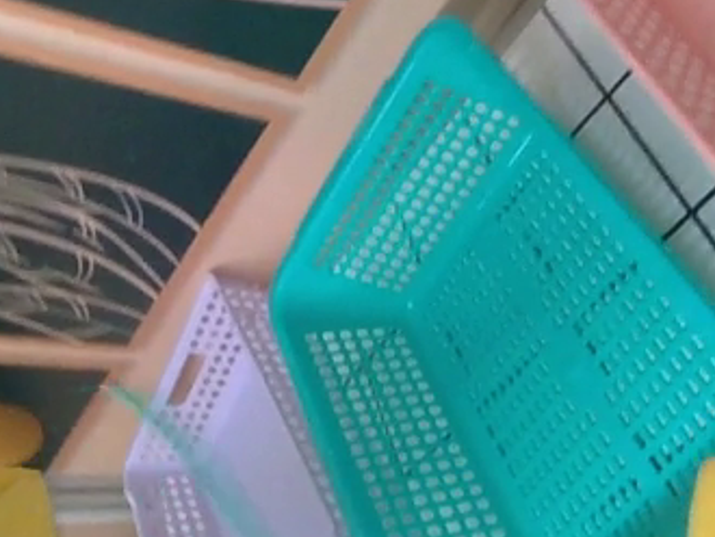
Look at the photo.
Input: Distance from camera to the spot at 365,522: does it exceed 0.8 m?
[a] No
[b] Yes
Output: [a] No
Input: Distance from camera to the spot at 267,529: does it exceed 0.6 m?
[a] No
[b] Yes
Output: [b] Yes
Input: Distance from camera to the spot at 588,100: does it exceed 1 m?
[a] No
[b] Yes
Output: [a] No
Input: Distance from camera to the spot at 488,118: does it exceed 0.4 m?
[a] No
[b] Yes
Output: [b] Yes
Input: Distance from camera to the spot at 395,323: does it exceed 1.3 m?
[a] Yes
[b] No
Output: [b] No
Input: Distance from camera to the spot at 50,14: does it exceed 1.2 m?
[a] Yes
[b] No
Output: [b] No
